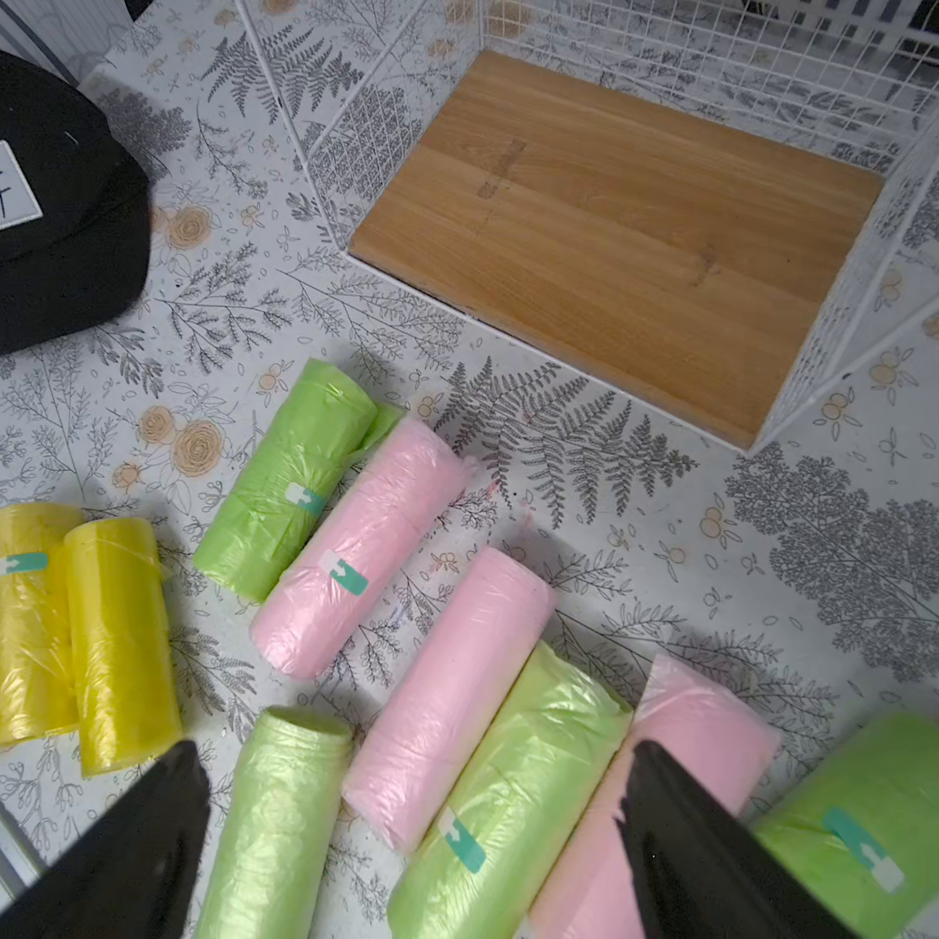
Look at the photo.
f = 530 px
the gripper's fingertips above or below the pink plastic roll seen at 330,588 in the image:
Below.
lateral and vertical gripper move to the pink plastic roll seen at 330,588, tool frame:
1.8 in left / 3.5 in down.
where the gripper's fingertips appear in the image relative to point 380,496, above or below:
Below.
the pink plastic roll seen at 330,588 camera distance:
11.0 in.
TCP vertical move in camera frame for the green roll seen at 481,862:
Down.
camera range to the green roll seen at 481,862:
9.2 in.
